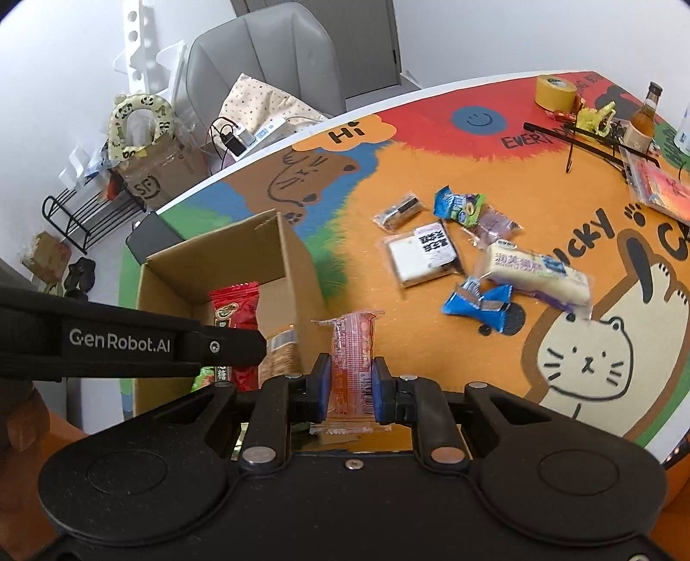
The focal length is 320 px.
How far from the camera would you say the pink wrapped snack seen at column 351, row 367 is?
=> 135 millimeters
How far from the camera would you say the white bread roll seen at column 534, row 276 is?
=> 274 millimeters
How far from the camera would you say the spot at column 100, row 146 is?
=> 1380 millimeters
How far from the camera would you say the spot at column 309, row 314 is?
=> 253 millimeters
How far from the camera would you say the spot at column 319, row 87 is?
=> 875 millimeters
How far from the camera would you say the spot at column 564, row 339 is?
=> 273 millimeters
